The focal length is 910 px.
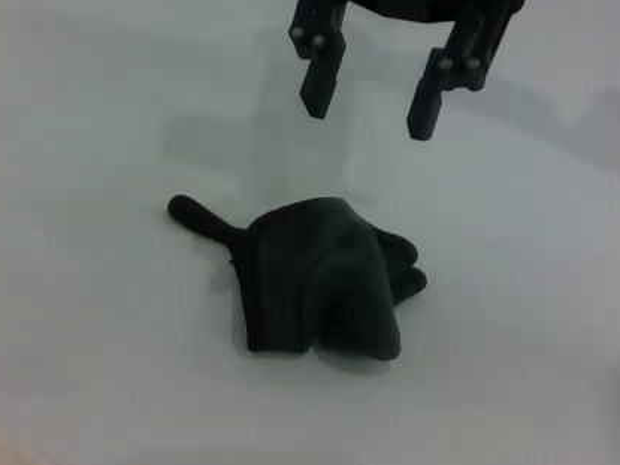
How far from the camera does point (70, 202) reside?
1.574 ft

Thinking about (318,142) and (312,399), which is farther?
(318,142)

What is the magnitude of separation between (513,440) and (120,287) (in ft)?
0.618

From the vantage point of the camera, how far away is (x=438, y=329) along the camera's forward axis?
44.0 cm

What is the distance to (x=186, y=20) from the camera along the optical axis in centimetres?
68.5

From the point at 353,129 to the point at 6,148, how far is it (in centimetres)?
21.5

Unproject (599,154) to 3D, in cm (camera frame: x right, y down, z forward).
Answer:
(18.3, -5.0, 59.8)

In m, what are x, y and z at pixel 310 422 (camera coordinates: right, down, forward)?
(0.000, 0.079, 0.382)

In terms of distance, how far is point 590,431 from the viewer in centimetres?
40.3

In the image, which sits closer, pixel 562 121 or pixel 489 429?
pixel 489 429

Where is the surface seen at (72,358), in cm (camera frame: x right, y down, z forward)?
(-10.3, 5.5, 39.0)

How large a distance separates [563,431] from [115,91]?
343 millimetres

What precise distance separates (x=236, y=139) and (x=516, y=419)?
9.59 inches

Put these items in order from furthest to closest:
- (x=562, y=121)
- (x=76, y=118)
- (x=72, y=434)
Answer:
(x=562, y=121)
(x=76, y=118)
(x=72, y=434)

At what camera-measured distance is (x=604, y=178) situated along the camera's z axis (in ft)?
1.882

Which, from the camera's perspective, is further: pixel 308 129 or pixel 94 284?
pixel 308 129

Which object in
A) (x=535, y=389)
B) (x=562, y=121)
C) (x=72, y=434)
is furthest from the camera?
(x=562, y=121)

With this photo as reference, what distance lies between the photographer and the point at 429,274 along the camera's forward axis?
0.474 meters

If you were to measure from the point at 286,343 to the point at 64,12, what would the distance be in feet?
1.245

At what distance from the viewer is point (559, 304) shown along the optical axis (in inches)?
18.47

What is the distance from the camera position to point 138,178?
0.505 metres

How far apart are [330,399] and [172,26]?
37.5cm

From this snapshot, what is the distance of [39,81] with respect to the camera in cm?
57.9
